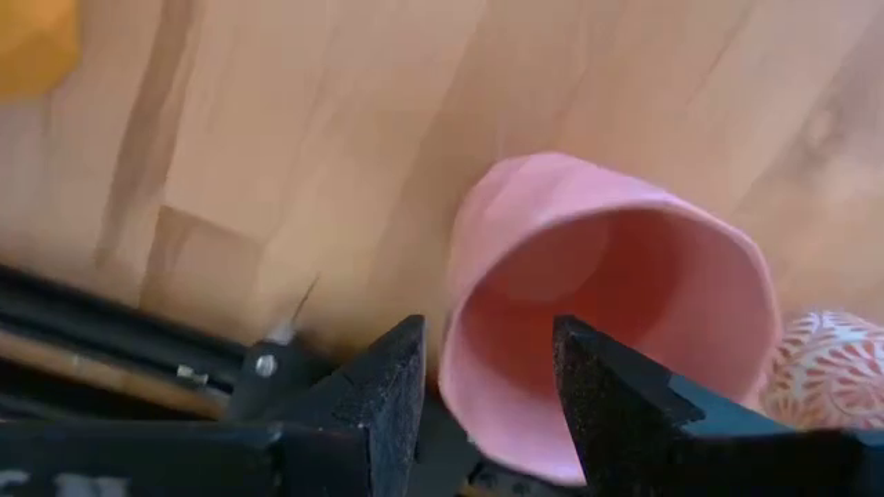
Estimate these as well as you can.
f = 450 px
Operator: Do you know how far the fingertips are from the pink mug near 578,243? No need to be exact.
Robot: Approx. 98 mm.
